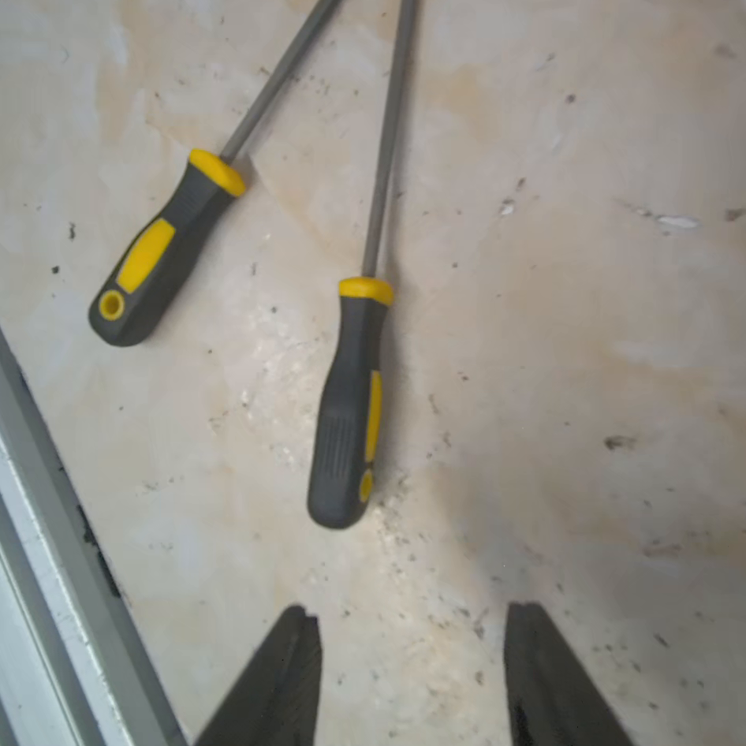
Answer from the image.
Length of the yellow-and-black handle @ (154,266)?
Answer:
6.0 centimeters
Work out how far the yellow-and-black handle @ (154,266) is from the camera's viewpoint.
Answer:
15.4 centimeters
